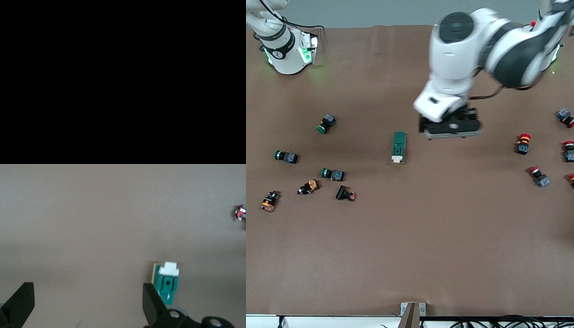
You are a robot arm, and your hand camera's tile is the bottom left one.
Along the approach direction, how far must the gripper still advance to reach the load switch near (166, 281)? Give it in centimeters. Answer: 21.4 cm.
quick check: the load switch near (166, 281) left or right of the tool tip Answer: Right.
